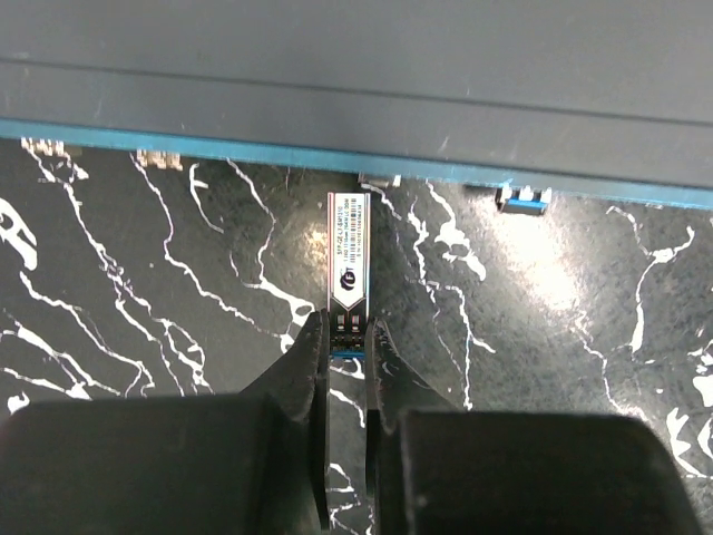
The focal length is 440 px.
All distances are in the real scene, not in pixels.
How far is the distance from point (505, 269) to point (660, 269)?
0.188ft

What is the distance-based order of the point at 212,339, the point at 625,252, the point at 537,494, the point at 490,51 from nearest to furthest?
the point at 537,494
the point at 490,51
the point at 625,252
the point at 212,339

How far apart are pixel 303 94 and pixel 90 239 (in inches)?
4.72

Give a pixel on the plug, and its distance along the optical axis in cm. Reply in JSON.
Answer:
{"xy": [347, 258], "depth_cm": 13.5}

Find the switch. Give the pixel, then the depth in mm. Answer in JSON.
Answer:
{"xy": [334, 89], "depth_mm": 115}

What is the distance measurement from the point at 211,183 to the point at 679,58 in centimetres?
15.1

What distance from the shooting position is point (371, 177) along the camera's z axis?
0.162 m

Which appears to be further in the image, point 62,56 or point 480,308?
point 480,308

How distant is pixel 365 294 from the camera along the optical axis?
0.138 m

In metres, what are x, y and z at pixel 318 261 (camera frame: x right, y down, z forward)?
(-0.016, -0.004, 0.173)

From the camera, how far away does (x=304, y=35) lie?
4.39 inches

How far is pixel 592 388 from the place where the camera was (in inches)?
6.98

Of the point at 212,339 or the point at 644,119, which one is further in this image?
the point at 212,339

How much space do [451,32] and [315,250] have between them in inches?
3.58

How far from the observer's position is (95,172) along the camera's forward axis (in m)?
0.171

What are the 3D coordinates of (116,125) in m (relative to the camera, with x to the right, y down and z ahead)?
(-0.069, -0.041, 0.122)

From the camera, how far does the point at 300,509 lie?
0.073 metres

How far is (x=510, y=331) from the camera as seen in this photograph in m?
0.174

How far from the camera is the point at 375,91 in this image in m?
0.114
